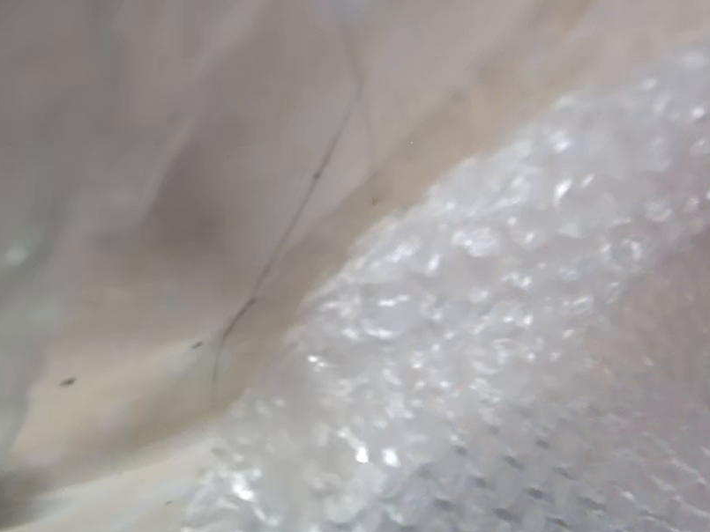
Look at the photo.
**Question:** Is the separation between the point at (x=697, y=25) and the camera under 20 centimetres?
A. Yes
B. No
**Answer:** A. Yes

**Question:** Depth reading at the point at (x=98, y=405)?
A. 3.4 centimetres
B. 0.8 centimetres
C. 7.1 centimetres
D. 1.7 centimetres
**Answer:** C. 7.1 centimetres

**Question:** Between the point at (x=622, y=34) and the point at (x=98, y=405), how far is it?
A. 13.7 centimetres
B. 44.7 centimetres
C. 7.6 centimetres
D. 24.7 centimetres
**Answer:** C. 7.6 centimetres

